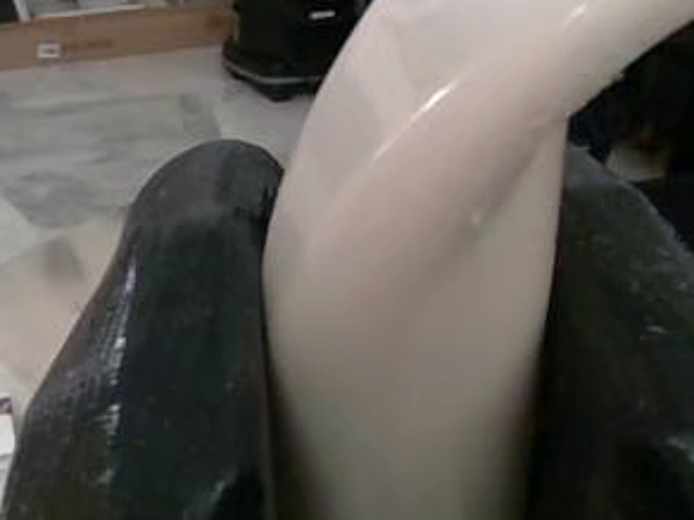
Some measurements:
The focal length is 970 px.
Report the depth value at the point at <507, 518>.
About 75 mm.
i need the depth for the point at <405, 326>
64 mm, roughly.
Camera-to-point at <303, 404> range?
I'd say 67 mm.
Q: distance between the point at <507, 518> and the point at <303, 404>?
Best guess: 20 mm.
What's the depth of the point at <428, 509> in this frame?
Roughly 72 mm from the viewpoint.
How far is the point at <543, 222> from me, looking through this camera?
Its depth is about 62 mm.
What's the distance to the point at <455, 300> from the camera position?
64 mm.
Please determine how far apart the point at <405, 326> and the point at <455, 300> are.
About 4 mm apart.
